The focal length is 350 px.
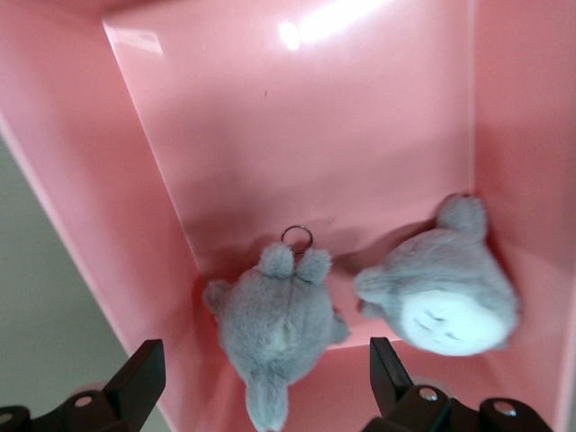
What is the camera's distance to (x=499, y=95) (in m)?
0.19

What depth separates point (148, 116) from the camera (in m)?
0.23

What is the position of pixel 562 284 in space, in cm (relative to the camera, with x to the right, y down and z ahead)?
(13.7, 3.4, 17.4)

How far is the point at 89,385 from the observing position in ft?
1.08

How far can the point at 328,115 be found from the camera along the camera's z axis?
22.7cm

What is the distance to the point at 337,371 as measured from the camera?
30.0 centimetres

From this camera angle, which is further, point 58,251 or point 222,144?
point 58,251

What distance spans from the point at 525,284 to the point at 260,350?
6.58 inches

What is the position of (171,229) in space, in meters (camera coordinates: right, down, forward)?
(-0.088, 0.009, 0.258)

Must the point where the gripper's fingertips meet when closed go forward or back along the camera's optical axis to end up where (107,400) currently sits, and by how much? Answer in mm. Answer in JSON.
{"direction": "back", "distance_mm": 58}

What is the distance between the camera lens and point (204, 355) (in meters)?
0.28

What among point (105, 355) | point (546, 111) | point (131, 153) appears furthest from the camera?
point (105, 355)

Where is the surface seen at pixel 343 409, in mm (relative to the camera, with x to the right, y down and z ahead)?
(42, 150, 270)

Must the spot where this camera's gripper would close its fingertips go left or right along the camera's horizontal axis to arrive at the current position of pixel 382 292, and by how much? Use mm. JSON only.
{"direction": "right", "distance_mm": 71}

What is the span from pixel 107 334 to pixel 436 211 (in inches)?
11.93

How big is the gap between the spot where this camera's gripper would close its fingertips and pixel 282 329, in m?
0.07

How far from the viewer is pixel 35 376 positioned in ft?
1.13

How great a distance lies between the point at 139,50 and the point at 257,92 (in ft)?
0.25

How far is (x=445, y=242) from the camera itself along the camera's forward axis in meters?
0.22

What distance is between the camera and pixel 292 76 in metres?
0.22

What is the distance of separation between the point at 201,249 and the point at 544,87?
23.8 centimetres

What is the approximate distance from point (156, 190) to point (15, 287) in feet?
0.56

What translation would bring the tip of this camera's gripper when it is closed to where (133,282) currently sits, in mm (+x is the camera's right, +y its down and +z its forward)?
(-84, -21, 46)

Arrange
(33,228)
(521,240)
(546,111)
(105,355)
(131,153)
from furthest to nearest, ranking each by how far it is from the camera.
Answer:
(105,355) > (33,228) > (131,153) > (521,240) > (546,111)

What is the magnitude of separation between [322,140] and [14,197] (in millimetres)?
234

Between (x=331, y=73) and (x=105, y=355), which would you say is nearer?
(x=331, y=73)

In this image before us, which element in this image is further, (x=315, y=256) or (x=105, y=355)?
(x=105, y=355)
